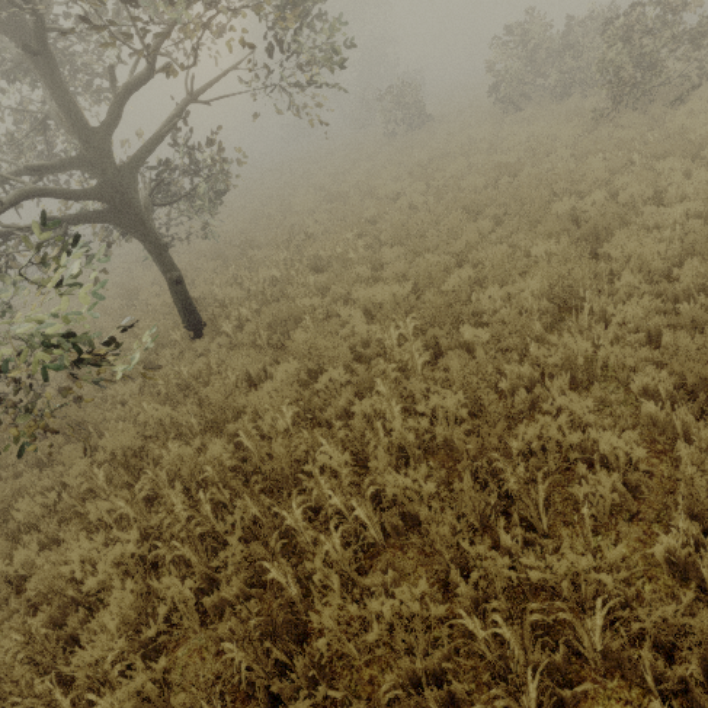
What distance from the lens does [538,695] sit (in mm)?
2889

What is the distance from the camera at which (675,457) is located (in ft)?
13.8

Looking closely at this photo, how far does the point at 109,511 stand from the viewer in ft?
19.4

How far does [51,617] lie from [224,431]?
265 centimetres

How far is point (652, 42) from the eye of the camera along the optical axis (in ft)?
37.1

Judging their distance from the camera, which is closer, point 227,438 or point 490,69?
point 227,438

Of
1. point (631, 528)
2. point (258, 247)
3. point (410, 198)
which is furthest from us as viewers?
point (258, 247)

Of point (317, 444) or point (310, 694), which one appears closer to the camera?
point (310, 694)

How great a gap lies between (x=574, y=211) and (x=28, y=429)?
9.60 meters

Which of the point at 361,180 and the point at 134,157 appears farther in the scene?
the point at 361,180

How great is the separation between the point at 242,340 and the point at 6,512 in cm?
425

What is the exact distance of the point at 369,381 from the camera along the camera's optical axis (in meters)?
6.40

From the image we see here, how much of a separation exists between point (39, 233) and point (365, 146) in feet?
78.3

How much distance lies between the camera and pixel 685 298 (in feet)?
18.8

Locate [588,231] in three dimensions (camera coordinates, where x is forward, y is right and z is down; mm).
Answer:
(7569, 3796, -2013)

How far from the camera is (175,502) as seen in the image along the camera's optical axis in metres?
5.09

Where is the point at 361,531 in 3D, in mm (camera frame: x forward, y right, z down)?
(4473, 58, 1628)

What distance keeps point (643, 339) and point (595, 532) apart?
254cm

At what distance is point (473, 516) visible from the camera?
4.23 meters

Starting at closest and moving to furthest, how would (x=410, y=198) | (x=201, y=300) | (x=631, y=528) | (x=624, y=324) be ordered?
1. (x=631, y=528)
2. (x=624, y=324)
3. (x=201, y=300)
4. (x=410, y=198)

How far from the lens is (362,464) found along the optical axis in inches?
218

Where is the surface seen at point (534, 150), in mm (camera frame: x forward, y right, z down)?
(12711, 4998, -5698)

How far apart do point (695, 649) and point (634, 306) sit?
12.0 feet
